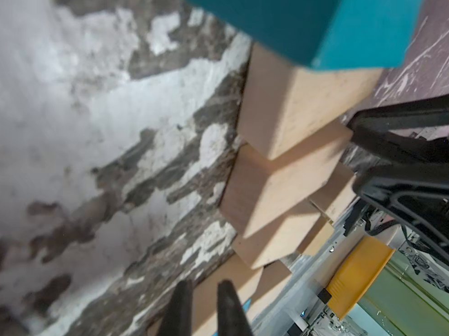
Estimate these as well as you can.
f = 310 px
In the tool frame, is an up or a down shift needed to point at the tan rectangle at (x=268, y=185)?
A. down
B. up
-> B. up
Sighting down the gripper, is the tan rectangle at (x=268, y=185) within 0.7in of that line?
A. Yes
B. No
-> B. No
